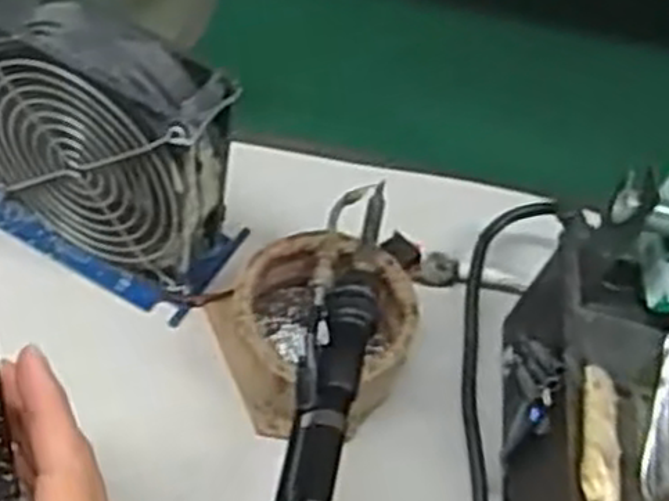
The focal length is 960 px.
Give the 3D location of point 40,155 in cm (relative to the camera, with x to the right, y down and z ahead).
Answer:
(-13.9, -4.5, 44.9)

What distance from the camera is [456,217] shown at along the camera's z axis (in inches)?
21.48

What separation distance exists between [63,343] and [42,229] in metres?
0.066

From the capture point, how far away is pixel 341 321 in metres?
0.420

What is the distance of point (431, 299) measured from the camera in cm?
50.9

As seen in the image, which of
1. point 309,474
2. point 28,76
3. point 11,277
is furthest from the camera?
point 11,277

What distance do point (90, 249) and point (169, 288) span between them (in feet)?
0.152

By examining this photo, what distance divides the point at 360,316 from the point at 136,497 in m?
0.128

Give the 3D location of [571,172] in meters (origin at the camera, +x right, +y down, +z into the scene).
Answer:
(0.138, -0.045, 0.597)

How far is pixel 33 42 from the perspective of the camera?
1.334 ft

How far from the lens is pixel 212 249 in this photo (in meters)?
0.502

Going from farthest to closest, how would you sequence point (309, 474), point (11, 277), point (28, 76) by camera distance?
1. point (11, 277)
2. point (28, 76)
3. point (309, 474)

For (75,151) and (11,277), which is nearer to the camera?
(75,151)

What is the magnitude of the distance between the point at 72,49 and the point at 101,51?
0.040 ft

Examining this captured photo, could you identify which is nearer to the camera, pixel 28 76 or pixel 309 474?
pixel 309 474

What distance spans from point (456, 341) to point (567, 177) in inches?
5.87

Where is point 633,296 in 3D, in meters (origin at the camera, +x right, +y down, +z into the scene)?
(0.129, 0.021, 0.441)

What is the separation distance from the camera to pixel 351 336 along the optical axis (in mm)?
417

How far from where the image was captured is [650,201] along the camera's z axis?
1.344 feet

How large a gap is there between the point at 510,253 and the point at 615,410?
159mm

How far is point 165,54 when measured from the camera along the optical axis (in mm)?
413

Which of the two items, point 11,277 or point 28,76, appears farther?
point 11,277

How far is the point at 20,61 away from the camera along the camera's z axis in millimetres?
414
